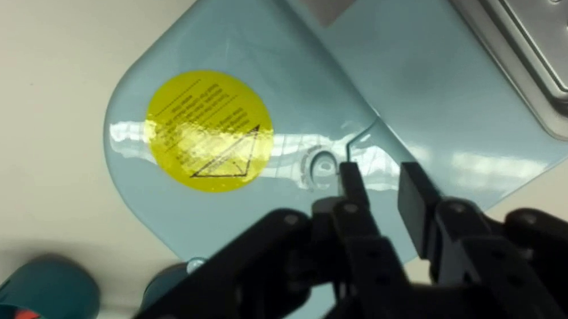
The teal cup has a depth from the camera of 47 centimeters.
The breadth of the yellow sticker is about 7 centimeters.
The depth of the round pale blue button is 21 centimeters.
